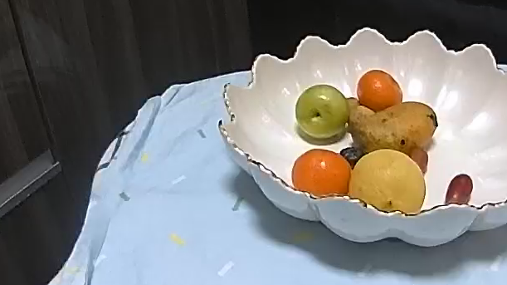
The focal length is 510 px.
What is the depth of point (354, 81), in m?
0.500
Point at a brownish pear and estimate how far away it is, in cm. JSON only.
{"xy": [392, 125], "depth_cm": 41.4}
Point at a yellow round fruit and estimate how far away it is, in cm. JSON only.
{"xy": [387, 181], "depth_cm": 32.9}
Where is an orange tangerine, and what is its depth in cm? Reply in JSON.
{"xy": [321, 173], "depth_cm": 36.3}
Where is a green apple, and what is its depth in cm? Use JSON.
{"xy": [321, 110], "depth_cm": 43.9}
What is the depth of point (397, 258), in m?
0.344
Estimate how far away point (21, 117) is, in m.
0.551
